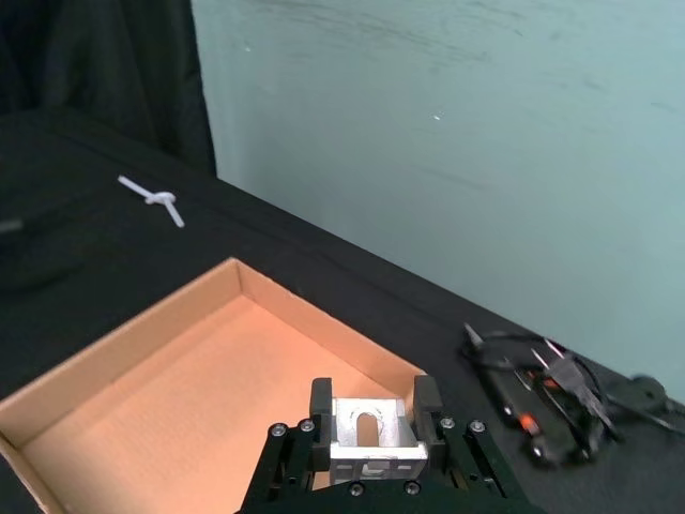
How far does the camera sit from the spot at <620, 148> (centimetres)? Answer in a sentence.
The estimated depth of the spot at <620, 148> from the camera is 53 centimeters.
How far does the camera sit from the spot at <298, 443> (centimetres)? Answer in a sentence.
The estimated depth of the spot at <298, 443> from the camera is 13 centimeters.
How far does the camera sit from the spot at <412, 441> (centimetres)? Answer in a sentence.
The estimated depth of the spot at <412, 441> from the camera is 15 centimeters.
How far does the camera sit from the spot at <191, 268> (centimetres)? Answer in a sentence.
The estimated depth of the spot at <191, 268> from the camera is 43 centimeters.
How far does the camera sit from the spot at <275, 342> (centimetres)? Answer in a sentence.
The estimated depth of the spot at <275, 342> from the camera is 36 centimeters.
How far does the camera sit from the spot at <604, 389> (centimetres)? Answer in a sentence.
The estimated depth of the spot at <604, 389> from the camera is 30 centimeters.
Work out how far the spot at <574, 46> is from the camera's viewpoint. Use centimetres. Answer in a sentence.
The picture puts the spot at <574, 46> at a depth of 50 centimeters.
